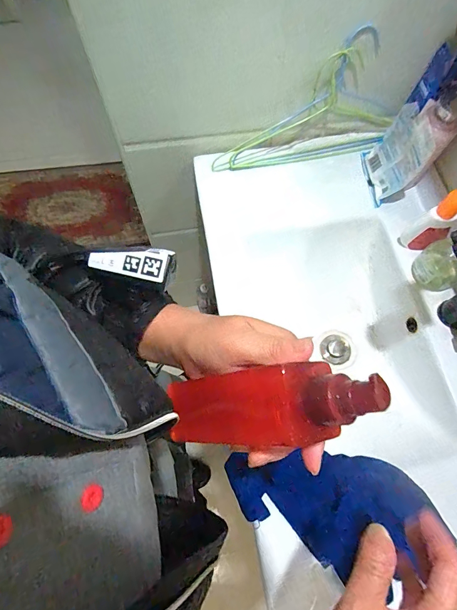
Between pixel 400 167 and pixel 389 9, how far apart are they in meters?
0.24

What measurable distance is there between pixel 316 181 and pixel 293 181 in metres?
0.05

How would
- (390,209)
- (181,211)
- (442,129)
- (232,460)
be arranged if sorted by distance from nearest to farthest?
(232,460)
(442,129)
(390,209)
(181,211)

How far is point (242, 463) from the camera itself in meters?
0.51

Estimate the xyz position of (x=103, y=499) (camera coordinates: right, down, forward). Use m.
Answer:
(-0.067, 0.105, 0.191)

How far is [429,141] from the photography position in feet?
1.90

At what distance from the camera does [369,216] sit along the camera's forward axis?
70.1 cm

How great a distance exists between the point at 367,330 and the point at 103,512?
0.67 meters

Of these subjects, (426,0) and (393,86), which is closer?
(426,0)

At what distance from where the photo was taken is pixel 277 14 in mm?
549

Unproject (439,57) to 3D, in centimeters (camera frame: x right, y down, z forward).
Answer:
(34.0, -39.7, 57.0)

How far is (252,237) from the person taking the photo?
2.526 feet

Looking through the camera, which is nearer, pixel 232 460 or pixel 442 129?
pixel 232 460

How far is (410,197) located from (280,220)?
10.04 inches

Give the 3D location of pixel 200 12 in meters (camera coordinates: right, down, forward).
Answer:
(-0.043, -0.442, 0.536)

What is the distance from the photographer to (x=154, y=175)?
764 mm

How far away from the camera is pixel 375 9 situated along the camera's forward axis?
53.6 centimetres

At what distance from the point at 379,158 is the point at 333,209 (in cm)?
12.7

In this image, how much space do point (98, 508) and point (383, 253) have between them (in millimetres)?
678

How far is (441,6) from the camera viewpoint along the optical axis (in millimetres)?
526

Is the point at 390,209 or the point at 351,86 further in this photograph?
the point at 390,209

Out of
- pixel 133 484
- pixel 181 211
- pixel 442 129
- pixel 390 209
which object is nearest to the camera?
pixel 133 484

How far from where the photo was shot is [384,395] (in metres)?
0.17
